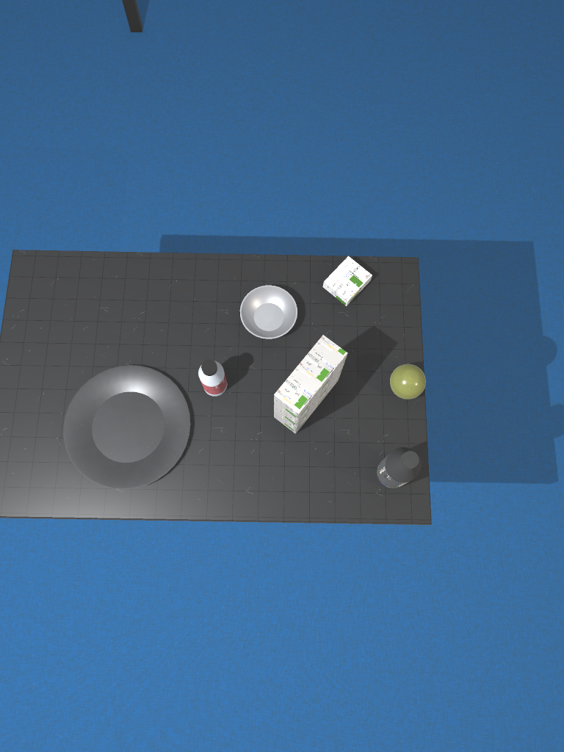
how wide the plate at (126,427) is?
0.26 metres.
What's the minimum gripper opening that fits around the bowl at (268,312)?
0.12 metres.
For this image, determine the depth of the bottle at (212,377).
1.24 metres.
